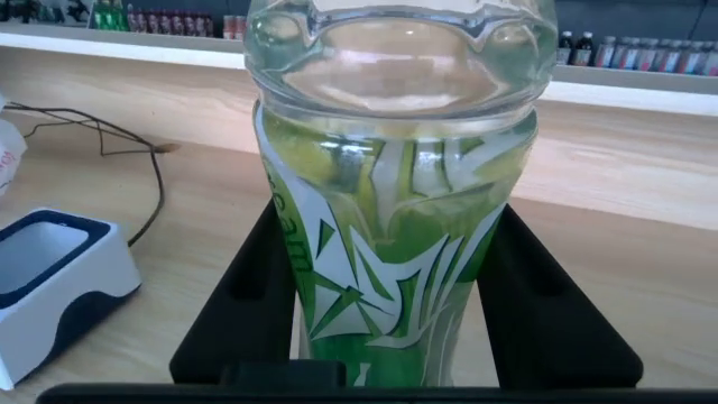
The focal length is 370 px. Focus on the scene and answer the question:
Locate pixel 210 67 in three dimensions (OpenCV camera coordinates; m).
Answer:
(-0.232, -0.211, 0.587)

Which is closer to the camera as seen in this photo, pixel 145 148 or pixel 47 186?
pixel 47 186

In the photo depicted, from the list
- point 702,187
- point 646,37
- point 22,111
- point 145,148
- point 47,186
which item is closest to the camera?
point 702,187

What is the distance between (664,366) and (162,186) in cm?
58.1

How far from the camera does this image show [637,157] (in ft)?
1.390

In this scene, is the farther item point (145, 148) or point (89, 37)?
point (145, 148)

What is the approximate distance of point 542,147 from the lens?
0.456 meters

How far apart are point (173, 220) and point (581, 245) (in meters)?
0.477

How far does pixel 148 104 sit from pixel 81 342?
19.55 inches

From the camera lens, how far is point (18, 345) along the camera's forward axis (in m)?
0.245

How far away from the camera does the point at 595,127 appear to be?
42.4 cm

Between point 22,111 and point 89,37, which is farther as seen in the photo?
point 22,111

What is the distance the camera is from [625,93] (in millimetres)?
333

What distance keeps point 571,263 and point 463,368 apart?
0.191m

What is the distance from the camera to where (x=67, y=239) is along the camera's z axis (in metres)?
0.304

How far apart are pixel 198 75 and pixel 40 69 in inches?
14.72

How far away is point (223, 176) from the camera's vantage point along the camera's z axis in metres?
0.553

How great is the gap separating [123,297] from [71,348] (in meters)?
0.050

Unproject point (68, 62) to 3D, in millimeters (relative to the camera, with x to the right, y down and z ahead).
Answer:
(-531, -256, 680)

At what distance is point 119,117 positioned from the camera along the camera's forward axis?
27.64 inches

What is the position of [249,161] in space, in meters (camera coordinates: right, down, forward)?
(-0.173, -0.064, 0.602)

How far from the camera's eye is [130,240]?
15.74 inches

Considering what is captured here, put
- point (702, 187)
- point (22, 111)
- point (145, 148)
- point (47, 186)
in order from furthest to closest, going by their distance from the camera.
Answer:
point (22, 111) > point (145, 148) > point (47, 186) > point (702, 187)
